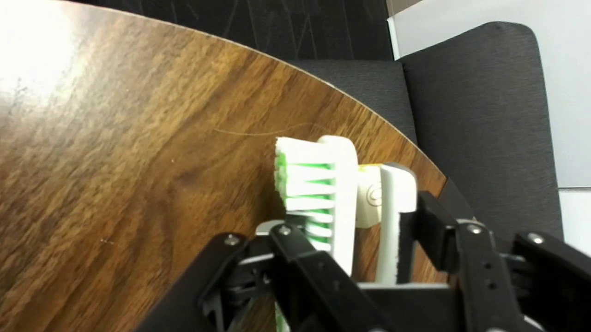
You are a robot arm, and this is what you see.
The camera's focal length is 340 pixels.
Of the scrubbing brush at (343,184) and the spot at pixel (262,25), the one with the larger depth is the spot at pixel (262,25).
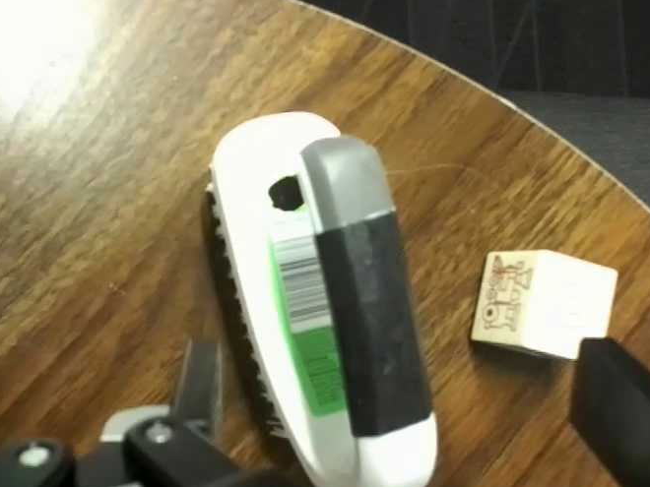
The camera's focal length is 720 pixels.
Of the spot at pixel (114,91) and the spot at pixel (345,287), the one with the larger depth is the spot at pixel (114,91).
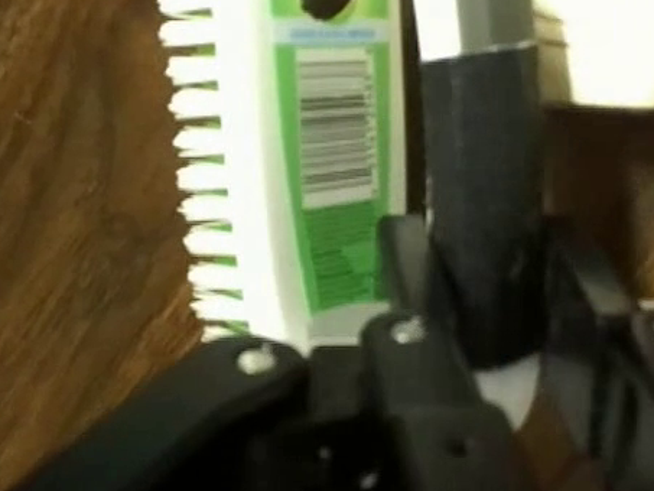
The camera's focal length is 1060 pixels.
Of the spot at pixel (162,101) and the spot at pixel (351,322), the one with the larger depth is the spot at pixel (162,101).
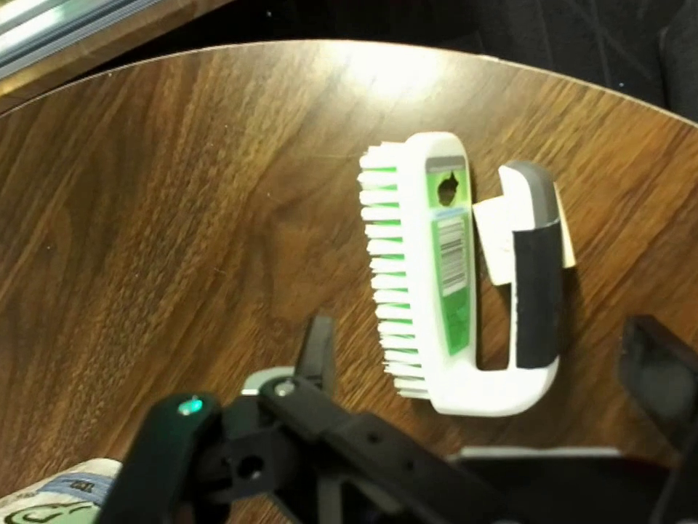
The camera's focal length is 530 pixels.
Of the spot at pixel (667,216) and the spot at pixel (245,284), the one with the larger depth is the spot at pixel (245,284).
